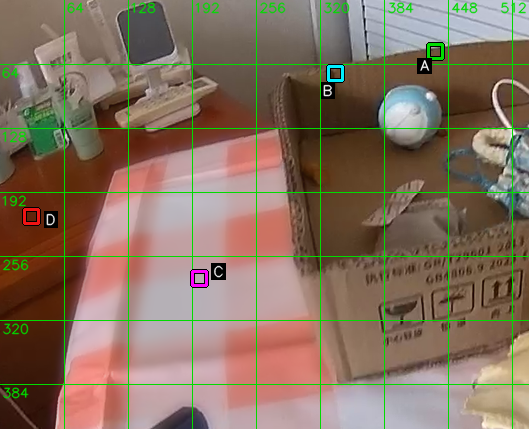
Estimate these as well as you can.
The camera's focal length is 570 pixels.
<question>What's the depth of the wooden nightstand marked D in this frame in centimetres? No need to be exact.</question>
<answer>60</answer>
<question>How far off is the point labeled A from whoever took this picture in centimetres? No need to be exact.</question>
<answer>42</answer>
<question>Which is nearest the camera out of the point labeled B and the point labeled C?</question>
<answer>point labeled C</answer>
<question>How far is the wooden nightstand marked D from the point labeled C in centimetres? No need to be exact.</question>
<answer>33</answer>
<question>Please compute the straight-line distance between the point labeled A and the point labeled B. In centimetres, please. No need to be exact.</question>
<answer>8</answer>
